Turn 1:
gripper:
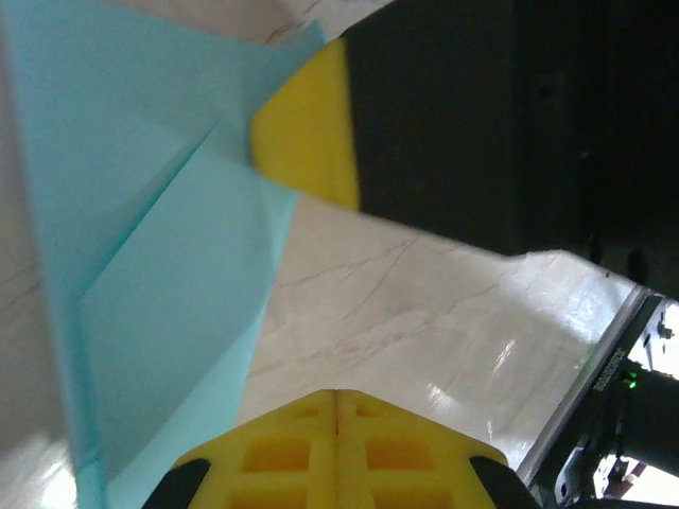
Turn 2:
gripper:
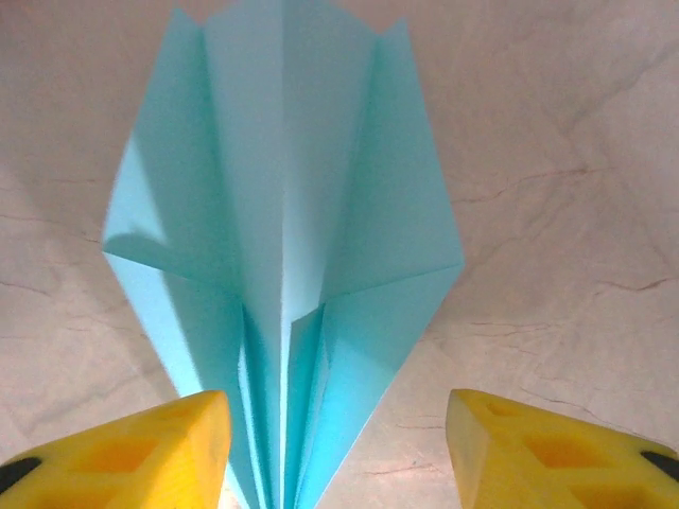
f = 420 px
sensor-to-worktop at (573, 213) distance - 164 mm
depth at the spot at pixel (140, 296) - 124 mm
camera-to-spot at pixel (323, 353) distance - 144 mm
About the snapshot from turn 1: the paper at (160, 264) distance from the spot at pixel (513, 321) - 175 mm
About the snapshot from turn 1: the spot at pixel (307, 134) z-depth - 91 mm
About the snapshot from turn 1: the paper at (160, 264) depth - 102 mm
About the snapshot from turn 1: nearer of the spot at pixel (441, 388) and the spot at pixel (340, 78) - The spot at pixel (340, 78)
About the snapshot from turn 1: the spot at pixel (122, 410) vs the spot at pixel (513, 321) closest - The spot at pixel (122, 410)
